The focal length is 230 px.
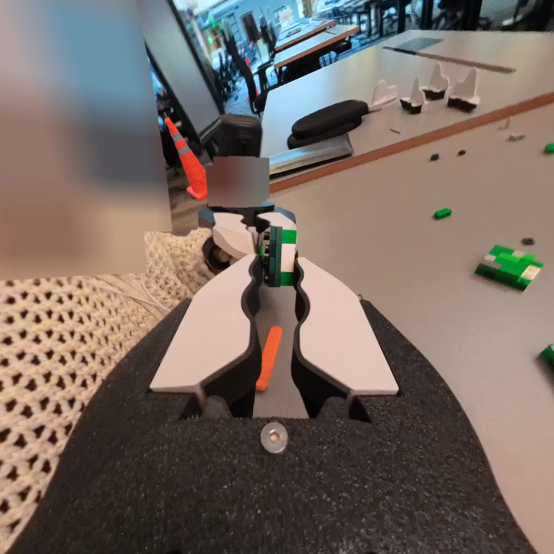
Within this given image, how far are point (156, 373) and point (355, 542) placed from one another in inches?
2.24

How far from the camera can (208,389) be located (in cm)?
6.3

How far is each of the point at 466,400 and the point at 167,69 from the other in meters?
0.73

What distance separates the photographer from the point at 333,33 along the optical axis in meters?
2.13

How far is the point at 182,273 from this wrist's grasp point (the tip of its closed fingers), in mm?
191

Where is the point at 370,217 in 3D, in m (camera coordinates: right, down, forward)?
(0.146, -0.093, 0.363)

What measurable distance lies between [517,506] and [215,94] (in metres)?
0.90

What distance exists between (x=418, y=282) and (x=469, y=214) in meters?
0.13

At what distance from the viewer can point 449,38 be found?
0.82 metres

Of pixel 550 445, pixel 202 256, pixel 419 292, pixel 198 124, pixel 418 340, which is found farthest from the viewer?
pixel 198 124

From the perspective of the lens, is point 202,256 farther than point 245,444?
Yes

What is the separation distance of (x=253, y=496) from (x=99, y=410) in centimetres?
4.3

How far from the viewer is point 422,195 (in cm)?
35.5

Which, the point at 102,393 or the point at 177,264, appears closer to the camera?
the point at 102,393

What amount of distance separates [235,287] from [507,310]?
0.26 m

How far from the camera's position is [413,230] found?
31.7 cm

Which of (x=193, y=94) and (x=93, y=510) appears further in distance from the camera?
(x=193, y=94)

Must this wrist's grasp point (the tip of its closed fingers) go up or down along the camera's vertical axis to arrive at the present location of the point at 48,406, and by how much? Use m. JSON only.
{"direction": "down", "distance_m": 0.078}

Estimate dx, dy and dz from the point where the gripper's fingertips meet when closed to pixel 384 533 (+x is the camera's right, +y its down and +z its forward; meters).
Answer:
(0.017, 0.051, -0.105)

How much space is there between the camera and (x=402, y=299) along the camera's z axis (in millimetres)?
256

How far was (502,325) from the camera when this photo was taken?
20.8 centimetres

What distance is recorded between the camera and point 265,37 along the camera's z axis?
10.547 ft

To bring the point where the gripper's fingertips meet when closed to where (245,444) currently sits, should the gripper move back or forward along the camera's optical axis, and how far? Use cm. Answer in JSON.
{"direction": "back", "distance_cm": 9.5}

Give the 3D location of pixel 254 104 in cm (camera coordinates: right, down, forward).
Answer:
(-25.7, -195.9, 263.7)

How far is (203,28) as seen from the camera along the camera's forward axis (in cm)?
443.1

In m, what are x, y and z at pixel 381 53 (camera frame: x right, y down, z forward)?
(0.457, -0.979, 1.019)

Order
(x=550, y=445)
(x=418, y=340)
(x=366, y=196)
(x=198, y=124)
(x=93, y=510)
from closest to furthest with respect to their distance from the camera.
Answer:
(x=93, y=510)
(x=550, y=445)
(x=418, y=340)
(x=366, y=196)
(x=198, y=124)
